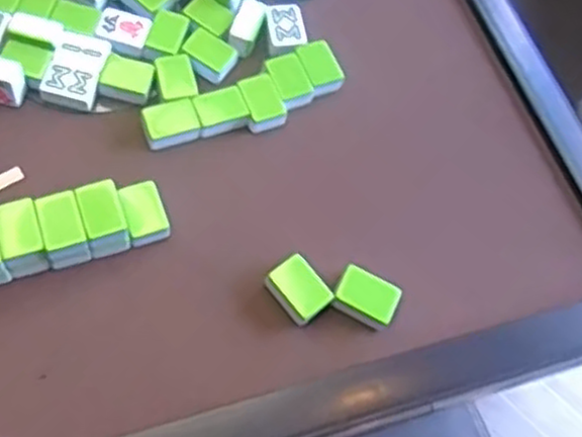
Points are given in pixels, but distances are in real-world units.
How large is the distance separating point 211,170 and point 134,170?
0.077 metres

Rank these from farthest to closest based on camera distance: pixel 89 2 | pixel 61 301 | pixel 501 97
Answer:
pixel 501 97 > pixel 89 2 > pixel 61 301

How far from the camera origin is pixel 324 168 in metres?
0.765

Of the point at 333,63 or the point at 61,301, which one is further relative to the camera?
the point at 333,63

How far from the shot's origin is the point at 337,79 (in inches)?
30.50

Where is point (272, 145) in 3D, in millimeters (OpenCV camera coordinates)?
(-20, -75, 764)

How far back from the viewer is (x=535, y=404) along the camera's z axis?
1393mm

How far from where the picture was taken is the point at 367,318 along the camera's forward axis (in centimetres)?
70.3

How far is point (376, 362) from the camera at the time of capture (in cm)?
69.7

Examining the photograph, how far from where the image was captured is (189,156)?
0.738 meters

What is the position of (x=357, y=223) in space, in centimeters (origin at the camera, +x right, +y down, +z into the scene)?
(6.2, 0.3, 74.5)

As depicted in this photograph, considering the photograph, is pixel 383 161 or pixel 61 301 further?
pixel 383 161

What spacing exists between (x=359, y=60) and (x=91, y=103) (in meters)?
0.297

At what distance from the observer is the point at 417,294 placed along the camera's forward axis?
724mm

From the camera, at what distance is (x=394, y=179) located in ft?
2.557

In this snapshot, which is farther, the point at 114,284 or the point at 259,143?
the point at 259,143

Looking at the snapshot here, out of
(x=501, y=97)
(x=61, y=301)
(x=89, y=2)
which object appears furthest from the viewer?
(x=501, y=97)

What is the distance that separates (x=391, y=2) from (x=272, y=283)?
386mm

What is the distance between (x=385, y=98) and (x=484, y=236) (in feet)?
0.571

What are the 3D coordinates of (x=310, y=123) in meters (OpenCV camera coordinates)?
(0.019, -0.098, 0.781)

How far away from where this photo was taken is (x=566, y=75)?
1.251 meters

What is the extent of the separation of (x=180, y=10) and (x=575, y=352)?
19.68 inches

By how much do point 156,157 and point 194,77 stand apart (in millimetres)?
96
